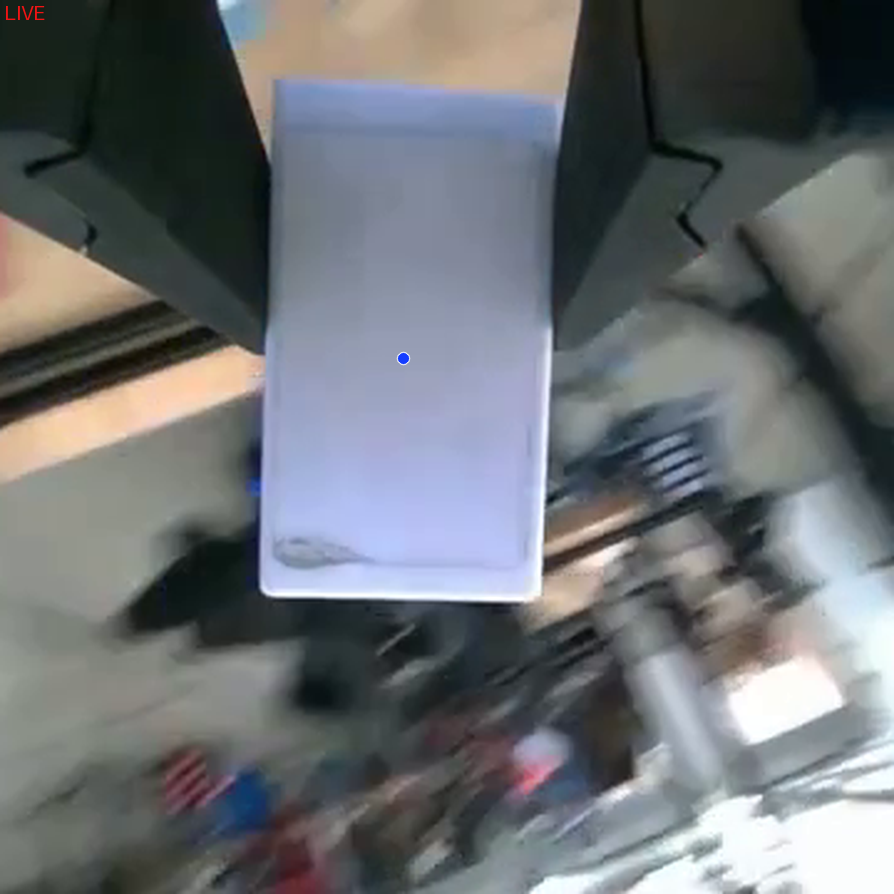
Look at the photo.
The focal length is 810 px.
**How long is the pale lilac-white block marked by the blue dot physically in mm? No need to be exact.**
60

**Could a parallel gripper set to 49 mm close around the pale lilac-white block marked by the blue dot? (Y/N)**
Y

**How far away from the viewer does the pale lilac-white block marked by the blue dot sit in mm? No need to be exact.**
95

